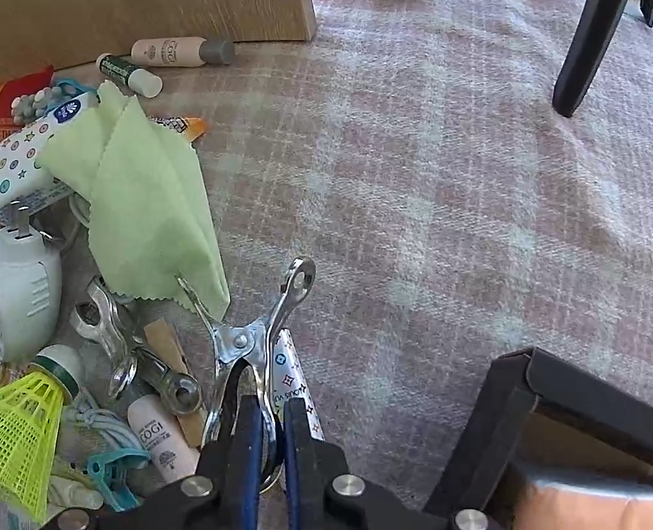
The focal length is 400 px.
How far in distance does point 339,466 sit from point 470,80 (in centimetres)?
19.0

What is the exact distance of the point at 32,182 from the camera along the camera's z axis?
158 millimetres

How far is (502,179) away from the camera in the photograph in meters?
0.170

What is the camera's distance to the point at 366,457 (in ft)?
0.485

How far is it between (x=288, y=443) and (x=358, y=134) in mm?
145

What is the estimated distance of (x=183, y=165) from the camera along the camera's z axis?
0.585 ft

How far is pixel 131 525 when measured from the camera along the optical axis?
6.0 cm

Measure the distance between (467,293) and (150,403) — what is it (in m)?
0.143

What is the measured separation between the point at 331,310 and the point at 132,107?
0.458 ft

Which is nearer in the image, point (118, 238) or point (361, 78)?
point (118, 238)

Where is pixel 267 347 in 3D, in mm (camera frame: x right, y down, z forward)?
(-19, 26, 126)

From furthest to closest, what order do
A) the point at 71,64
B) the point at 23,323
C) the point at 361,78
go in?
the point at 71,64, the point at 361,78, the point at 23,323

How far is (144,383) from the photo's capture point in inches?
6.28

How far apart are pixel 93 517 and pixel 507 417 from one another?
4.32 inches

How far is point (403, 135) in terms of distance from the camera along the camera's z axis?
7.23 inches

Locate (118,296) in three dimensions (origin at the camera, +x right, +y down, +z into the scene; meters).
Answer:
(-0.098, 0.014, 0.173)

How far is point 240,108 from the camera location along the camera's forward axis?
20.5 centimetres

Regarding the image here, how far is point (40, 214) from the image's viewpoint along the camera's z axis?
200 millimetres

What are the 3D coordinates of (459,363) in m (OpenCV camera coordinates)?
(0.055, 0.038, 0.154)

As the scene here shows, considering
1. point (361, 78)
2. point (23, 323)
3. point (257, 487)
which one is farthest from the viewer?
point (361, 78)

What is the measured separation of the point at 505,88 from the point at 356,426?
0.179 meters

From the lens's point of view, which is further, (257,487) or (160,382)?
(160,382)

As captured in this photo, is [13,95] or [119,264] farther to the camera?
[13,95]
